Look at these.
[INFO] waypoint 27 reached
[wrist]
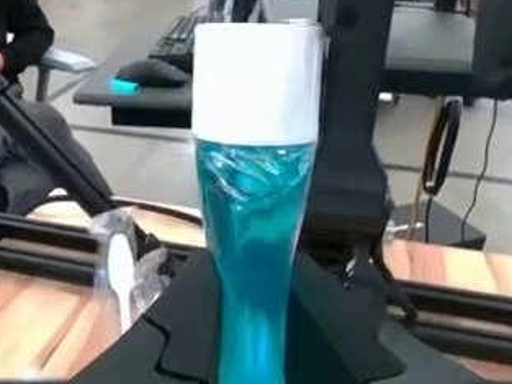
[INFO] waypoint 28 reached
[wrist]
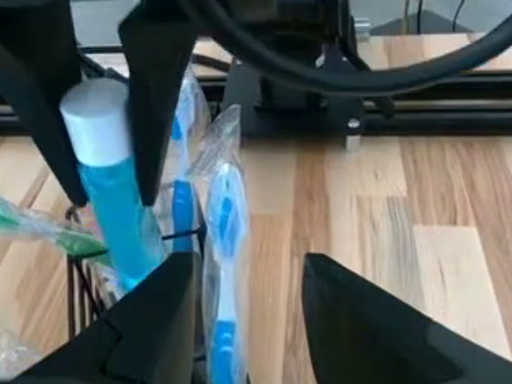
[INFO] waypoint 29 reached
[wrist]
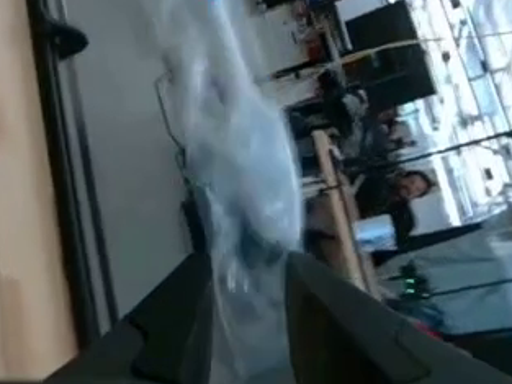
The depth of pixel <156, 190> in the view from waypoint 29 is 278.7 cm.
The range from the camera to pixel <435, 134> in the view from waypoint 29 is 397.9 cm.
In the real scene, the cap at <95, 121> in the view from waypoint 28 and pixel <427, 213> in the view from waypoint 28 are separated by 31.2 cm, point to point.
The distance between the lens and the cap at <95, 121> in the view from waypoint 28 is 15.7 cm.
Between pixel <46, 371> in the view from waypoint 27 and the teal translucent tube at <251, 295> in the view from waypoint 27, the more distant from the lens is pixel <46, 371> in the view from waypoint 27.
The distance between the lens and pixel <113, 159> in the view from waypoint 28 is 16.8 cm.
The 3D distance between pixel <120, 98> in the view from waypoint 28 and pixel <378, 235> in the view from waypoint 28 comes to 27.6 cm.
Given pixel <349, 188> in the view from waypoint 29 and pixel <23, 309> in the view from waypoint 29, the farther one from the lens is pixel <349, 188> in the view from waypoint 29.
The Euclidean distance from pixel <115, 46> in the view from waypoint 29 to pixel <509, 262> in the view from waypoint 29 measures 296.6 cm.
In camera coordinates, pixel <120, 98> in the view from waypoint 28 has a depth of 16.4 cm.
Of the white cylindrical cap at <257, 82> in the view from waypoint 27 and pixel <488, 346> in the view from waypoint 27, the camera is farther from pixel <488, 346> in the view from waypoint 27.
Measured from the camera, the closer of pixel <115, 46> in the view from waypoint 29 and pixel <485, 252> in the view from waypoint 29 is pixel <115, 46> in the view from waypoint 29.
